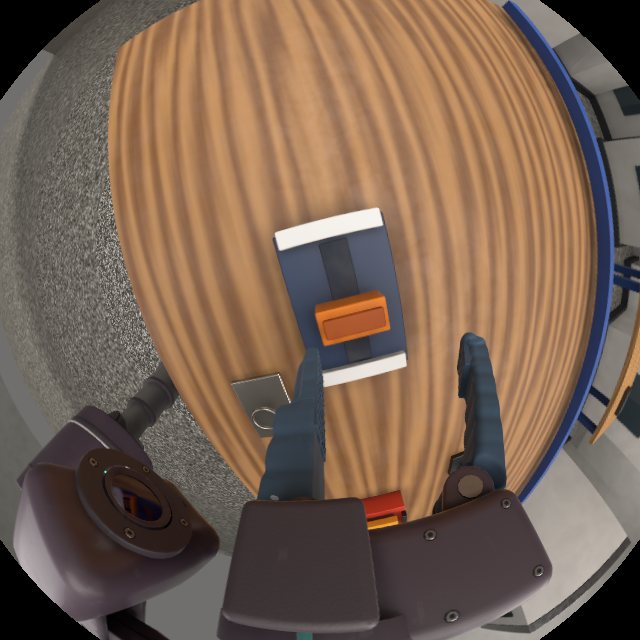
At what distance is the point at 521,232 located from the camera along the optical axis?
0.827ft

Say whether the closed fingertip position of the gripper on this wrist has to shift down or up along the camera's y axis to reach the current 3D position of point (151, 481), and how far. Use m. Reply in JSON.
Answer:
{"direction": "down", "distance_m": 0.017}

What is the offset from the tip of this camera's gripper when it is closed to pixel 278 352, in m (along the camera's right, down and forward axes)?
(-0.057, 0.005, 0.111)

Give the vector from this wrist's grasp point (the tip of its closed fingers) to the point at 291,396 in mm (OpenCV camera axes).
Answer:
(-44, 76, 134)

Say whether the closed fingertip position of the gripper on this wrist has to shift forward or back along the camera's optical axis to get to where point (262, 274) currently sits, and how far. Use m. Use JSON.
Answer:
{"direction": "forward", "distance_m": 0.077}

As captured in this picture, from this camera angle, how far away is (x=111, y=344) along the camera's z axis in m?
1.254

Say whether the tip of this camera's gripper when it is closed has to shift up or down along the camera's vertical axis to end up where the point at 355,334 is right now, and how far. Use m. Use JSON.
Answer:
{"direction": "up", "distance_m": 0.024}

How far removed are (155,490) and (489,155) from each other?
45.6 centimetres

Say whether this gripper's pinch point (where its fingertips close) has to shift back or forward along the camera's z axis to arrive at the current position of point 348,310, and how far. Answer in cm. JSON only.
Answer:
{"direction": "forward", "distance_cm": 2.1}

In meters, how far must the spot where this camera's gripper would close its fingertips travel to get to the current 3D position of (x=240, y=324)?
0.148

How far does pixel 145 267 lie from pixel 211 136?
205 mm

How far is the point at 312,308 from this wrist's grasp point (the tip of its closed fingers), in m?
0.076

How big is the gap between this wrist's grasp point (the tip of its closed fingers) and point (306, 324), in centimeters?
7.1

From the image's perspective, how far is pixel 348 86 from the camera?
194 millimetres

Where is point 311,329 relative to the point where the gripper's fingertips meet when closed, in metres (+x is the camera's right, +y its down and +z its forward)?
(-0.011, -0.028, 0.063)

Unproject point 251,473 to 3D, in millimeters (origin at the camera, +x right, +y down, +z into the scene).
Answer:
(-144, 323, 404)

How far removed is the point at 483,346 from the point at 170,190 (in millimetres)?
389

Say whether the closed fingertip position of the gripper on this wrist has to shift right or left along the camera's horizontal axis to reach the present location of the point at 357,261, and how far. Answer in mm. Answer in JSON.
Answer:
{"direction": "right", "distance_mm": 38}

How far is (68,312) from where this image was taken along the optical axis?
116.6 centimetres

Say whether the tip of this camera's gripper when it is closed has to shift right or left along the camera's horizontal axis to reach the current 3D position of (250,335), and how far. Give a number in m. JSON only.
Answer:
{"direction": "left", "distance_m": 0.094}
